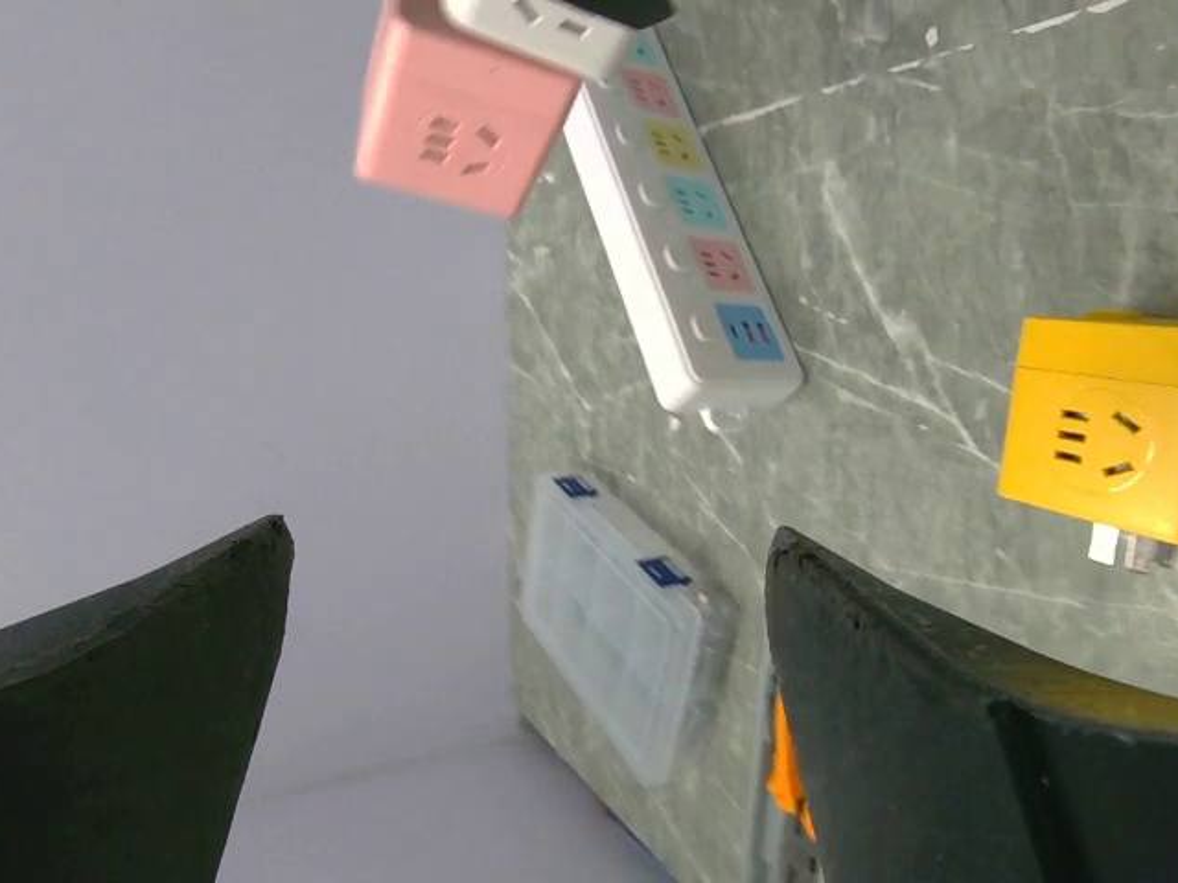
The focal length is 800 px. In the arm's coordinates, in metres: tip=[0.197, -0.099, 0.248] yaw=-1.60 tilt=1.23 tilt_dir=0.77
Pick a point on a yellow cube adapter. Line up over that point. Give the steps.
Yellow cube adapter: at (1167, 409)
Where the gripper would land: (1099, 463)
Gap right in the picture ≈ 0.015 m
Gap up in the picture ≈ 0.017 m
Picture right, in the arm's axes = (cos(yaw), sin(yaw)) = (cos(-1.60), sin(-1.60)) = (-0.029, -1.000)
Picture up, in the arm's axes = (-sin(yaw), cos(yaw)) = (1.000, -0.029)
Move = gap right * picture right + gap up * picture up = 0.015 * (-0.029, -1.000) + 0.017 * (1.000, -0.029) = (0.017, -0.015) m
Target = tip + move = (0.197, -0.099) + (0.017, -0.015) = (0.214, -0.114) m
Distance to move = sqrt(0.017^2 + (-0.015)^2) = 0.023 m
Lined up to begin with (within 0.02 m)? 0.023 >= 0.02, so no
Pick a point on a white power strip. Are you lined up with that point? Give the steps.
White power strip: at (722, 366)
Where the gripper would land: (1099, 463)
Gap right in the picture ≈ -0.178 m
Gap up in the picture ≈ 0.015 m
Picture right, in the arm's axes = (cos(yaw), sin(yaw)) = (cos(-1.60), sin(-1.60)) = (-0.029, -1.000)
Picture up, in the arm's axes = (-sin(yaw), cos(yaw)) = (1.000, -0.029)
Move = gap right * picture right + gap up * picture up = -0.178 * (-0.029, -1.000) + 0.015 * (1.000, -0.029) = (0.020, 0.178) m
Target = tip + move = (0.197, -0.099) + (0.020, 0.178) = (0.217, 0.079) m
Distance to move = sqrt(0.020^2 + 0.178^2) = 0.179 m
Lined up (within 0.02 m)? 0.179 >= 0.02, so no
